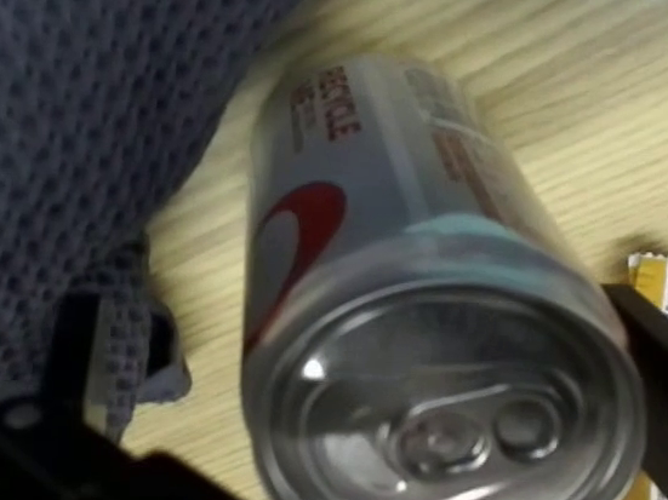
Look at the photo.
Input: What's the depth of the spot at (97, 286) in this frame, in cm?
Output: 18.7 centimeters
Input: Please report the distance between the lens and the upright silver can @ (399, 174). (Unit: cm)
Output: 14.6 centimeters
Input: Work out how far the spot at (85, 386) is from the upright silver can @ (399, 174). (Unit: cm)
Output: 6.1 centimeters
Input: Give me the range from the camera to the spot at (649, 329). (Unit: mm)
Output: 148 millimeters
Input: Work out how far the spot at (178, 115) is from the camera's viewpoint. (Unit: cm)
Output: 17.0 centimeters
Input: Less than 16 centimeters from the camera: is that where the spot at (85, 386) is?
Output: Yes
